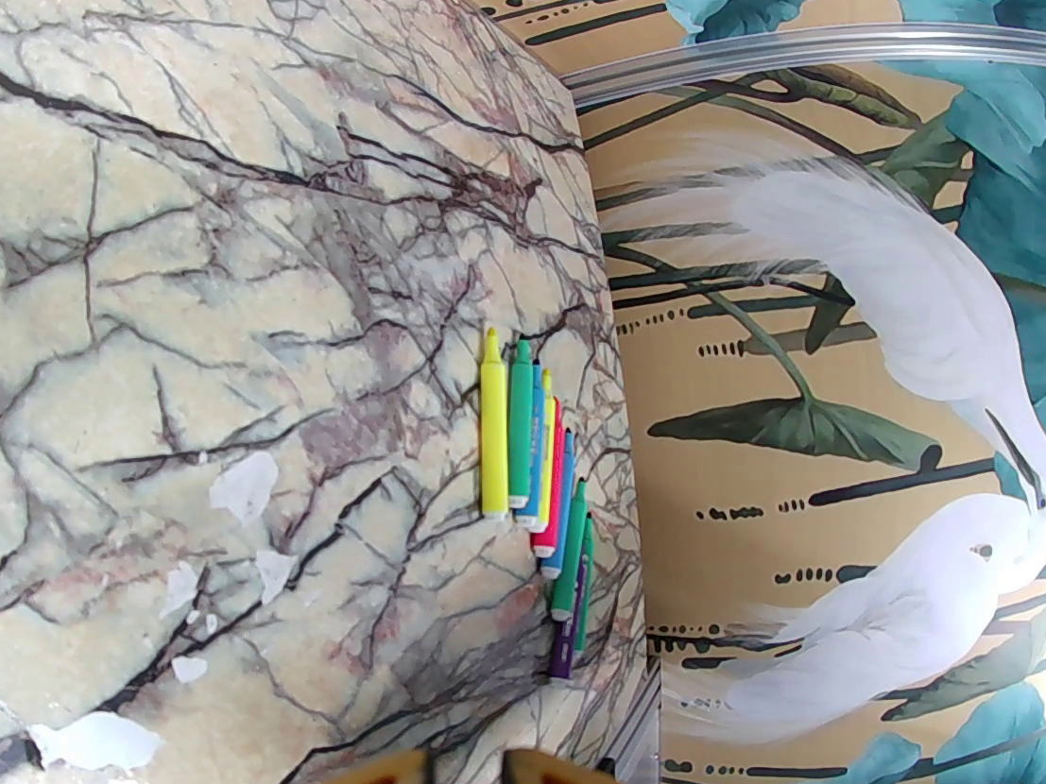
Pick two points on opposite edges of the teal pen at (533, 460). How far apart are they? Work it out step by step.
True span ~ 10.2 cm
Edge pixels: (525, 527), (543, 386)
Span in the image = sqrt((543 - 525)**2 + (527 - 386)**2) = 142 px
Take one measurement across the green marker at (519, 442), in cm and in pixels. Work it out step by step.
True span ~ 11.8 cm
Edge pixels: (518, 506), (522, 339)
Span in the image = sqrt((522 - 518)**2 + (506 - 339)**2) = 167 px
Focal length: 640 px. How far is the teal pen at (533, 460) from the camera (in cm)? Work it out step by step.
Depth = focal length * true span / span in the image = 640 * 10.2 / 142 = 46.0 cm
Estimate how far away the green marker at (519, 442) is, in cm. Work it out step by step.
Depth = focal length * true span / span in the image = 640 * 11.8 / 167 = 45.2 cm
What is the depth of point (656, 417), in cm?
71.6
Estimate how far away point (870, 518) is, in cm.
60.6
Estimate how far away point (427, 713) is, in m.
0.325
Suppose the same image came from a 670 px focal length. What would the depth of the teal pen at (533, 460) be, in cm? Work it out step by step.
Depth = focal length * true span / span in the image = 670 * 10.2 / 142 = 48.1 cm
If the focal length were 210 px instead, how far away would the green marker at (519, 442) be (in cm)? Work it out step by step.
Depth = focal length * true span / span in the image = 210 * 11.8 / 167 = 14.8 cm
